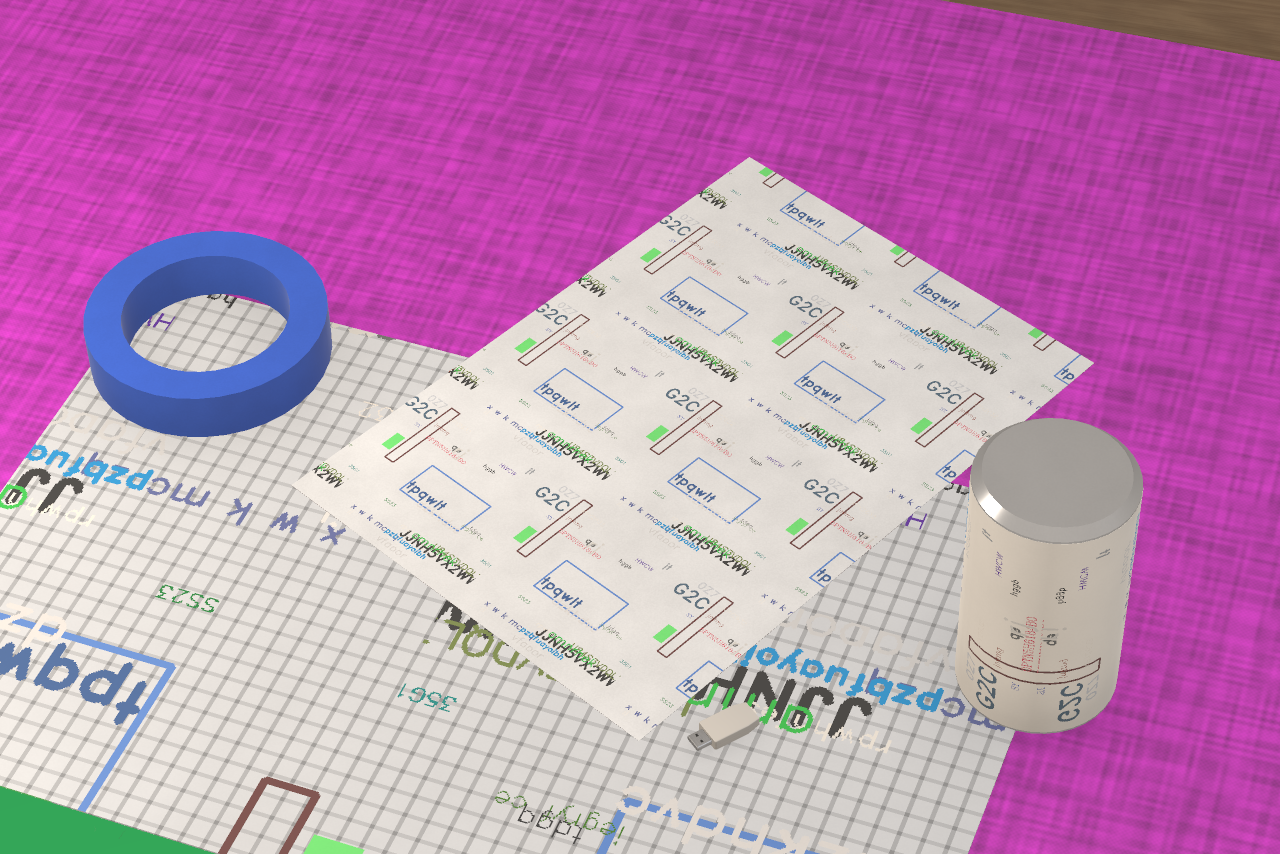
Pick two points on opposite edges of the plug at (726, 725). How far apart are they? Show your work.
Actual size: about 2.9 cm
Edges: (692, 743), (754, 712)
Size in pixels = sqrt((754 - 692)^2 + (743 - 712)^2) = 69 px
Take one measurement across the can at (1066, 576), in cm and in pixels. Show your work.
Actual size: about 6.4 cm
Edges: (963, 568), (1129, 582)
Size in pixels = sqrt((1129 - 963)^2 + (582 - 568)^2) = 167 px
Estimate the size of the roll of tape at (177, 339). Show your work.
Actual size: about 10.8 cm
Edges: (89, 357), (328, 310)
Size in pixels = sqrt((328 - 89)^2 + (357 - 310)^2) = 244 px
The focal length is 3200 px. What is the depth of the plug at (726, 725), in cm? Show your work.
Distance from the camera = focal length * actual size / size in pixels = 3200 * 2.9 / 69 = 134.5 cm
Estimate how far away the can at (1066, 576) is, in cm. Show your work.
Distance from the camera = focal length * actual size / size in pixels = 3200 * 6.4 / 167 = 122.6 cm
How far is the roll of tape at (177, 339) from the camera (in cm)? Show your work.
Distance from the camera = focal length * actual size / size in pixels = 3200 * 10.8 / 244 = 141.6 cm
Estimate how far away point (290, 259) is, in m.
1.463
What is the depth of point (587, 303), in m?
1.474
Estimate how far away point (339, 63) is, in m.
1.601
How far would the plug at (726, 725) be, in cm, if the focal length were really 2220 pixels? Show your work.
Distance from the camera = focal length * actual size / size in pixels = 2220 * 2.9 / 69 = 93.3 cm
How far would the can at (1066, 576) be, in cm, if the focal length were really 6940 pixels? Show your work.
Distance from the camera = focal length * actual size / size in pixels = 6940 * 6.4 / 167 = 266.0 cm
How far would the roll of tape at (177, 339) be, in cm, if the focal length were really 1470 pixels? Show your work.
Distance from the camera = focal length * actual size / size in pixels = 1470 * 10.8 / 244 = 65.1 cm
